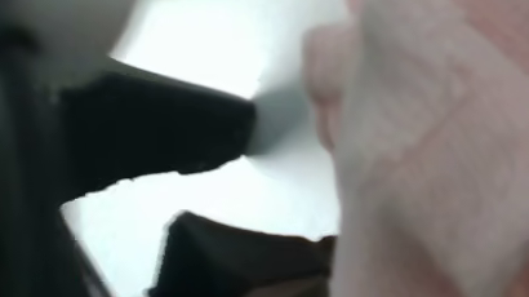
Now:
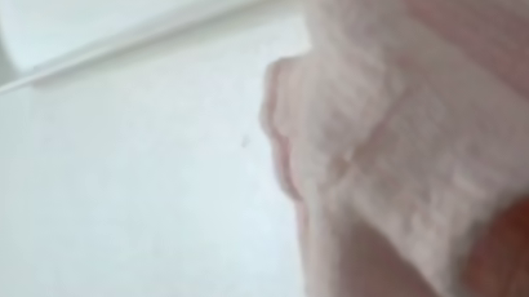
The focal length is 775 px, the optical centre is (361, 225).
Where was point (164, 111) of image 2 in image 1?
[177, 43]
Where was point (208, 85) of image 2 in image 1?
[226, 19]
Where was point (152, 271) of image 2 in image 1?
[151, 200]
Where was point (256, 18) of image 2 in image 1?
out of view
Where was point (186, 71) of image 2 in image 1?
[204, 4]
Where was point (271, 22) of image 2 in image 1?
out of view
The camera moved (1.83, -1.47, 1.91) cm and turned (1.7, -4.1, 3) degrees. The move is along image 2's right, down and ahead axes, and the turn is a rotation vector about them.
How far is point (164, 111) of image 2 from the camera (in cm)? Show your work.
In image 1: (177, 43)
Lens distortion: small
With the camera's turn undone = (177, 43) rotated by (-1.7, 4.1, -3) degrees = (227, 78)
Disparity in x = 227 − 164 = 63 px
Pixels from centre = 227 − 361 = -134 px
Depth = (focal length × move right − pixels from centre × move ahead) ÷ disparity = (775 × 1.83 − (-134) × 1.91) ÷ 63 = (1418.25 − (-255.94)) ÷ 63 = 1674.19 ÷ 63 = 26.6 cm
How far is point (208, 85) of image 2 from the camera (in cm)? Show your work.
In image 1: (226, 19)
Lens distortion: small
With the camera's turn undone = (226, 19) rotated by (-1.7, 4.1, -3) degrees = (274, 51)
Disparity in x = 274 − 208 = 66 px
Pixels from centre = 274 − 361 = -87 px
Depth = (focal length × move right − pixels from centre × move ahead) ÷ disparity = (775 × 1.83 − (-87) × 1.91) ÷ 66 = (1418.25 − (-166.17)) ÷ 66 = 1584.42 ÷ 66 = 24.0 cm
